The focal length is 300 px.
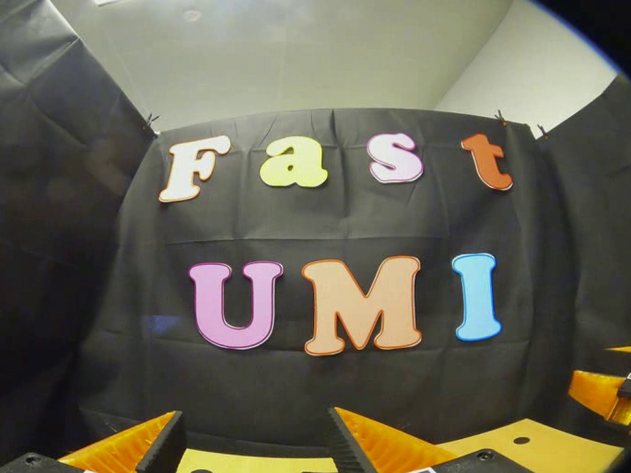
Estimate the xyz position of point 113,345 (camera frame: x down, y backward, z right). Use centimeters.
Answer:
(40.5, -73.7, -66.5)

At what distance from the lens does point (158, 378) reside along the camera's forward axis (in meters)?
0.725

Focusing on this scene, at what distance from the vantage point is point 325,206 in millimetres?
909

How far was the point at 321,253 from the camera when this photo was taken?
849 millimetres

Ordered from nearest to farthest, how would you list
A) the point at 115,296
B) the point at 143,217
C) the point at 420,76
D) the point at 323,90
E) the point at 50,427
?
the point at 50,427 < the point at 115,296 < the point at 143,217 < the point at 420,76 < the point at 323,90

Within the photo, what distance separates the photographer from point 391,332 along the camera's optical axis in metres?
0.742

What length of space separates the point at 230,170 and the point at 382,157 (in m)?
0.536

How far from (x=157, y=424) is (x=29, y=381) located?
77.3 centimetres

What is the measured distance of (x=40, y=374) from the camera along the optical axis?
0.433 metres

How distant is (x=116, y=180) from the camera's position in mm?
851

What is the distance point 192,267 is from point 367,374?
0.649 m

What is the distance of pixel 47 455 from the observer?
315mm

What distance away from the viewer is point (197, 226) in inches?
36.46

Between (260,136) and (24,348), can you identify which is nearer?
(24,348)

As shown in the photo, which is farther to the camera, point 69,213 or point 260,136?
point 260,136

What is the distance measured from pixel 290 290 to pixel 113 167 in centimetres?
77.4

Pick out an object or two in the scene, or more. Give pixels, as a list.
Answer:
- tan table (551, 454)

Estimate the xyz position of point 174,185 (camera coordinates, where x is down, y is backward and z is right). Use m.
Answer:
(-0.237, -1.004, -0.523)
